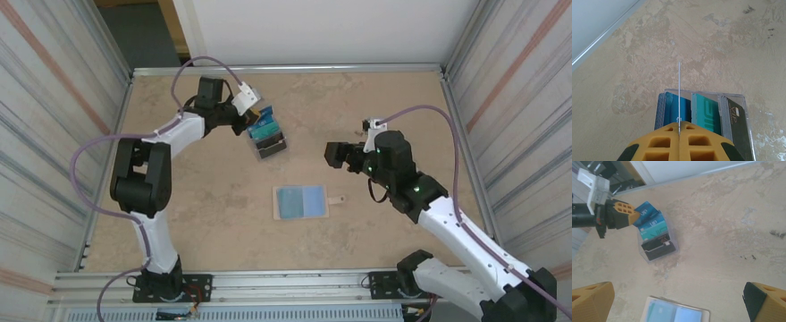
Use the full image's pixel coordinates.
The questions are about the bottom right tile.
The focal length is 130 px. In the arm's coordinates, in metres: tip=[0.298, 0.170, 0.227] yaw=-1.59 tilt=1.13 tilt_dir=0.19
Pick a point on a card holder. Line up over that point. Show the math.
Card holder: pixel (675, 316)
Spot straight below the gripper: (725, 317)
Offset right in the picture: about -0.103 m
Offset up in the picture: about 0.005 m
Picture right, in the arm's axes = (cos(yaw), sin(yaw)) = (cos(-1.59), sin(-1.59)) = (-0.019, -1.000)
Picture up, in the arm's axes = (-sin(yaw), cos(yaw)) = (1.000, -0.019)
Move = offset right * picture right + offset up * picture up = -0.103 * (-0.019, -1.000) + 0.005 * (1.000, -0.019) = (0.007, 0.103) m
Goal = tip + move = (0.298, 0.170) + (0.007, 0.103) = (0.305, 0.273) m
Length of the move = sqrt(0.007^2 + 0.103^2) = 0.103 m
Lined up to begin with (within 0.02 m)? 0.103 >= 0.02, so no
